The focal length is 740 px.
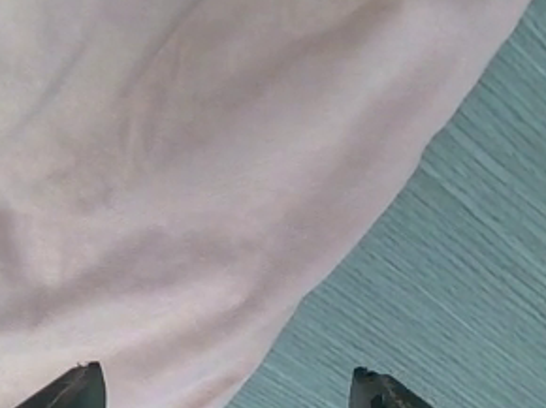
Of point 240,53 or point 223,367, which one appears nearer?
point 240,53

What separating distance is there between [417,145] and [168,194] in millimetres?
79

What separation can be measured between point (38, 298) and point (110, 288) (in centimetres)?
2.3

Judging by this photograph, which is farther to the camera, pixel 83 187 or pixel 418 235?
pixel 418 235

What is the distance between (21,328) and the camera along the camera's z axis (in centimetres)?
23.0

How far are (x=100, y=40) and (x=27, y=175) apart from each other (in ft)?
0.146

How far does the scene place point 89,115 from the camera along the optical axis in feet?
0.707

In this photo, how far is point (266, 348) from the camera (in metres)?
0.242

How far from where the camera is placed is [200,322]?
0.239 meters

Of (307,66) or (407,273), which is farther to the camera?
(407,273)

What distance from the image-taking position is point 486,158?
0.804ft

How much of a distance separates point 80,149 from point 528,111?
14.1 centimetres

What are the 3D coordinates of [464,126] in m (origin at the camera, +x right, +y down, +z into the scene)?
(0.060, -0.024, 0.241)

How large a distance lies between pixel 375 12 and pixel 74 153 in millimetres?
97

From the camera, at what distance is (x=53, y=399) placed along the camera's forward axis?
0.117 metres

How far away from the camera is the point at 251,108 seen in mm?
224

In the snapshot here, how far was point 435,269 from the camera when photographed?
9.99 inches

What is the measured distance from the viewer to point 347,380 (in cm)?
26.1

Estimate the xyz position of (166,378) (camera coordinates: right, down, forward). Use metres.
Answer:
(-0.036, 0.059, 0.243)

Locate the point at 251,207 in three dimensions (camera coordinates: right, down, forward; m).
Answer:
(-0.007, 0.002, 0.233)
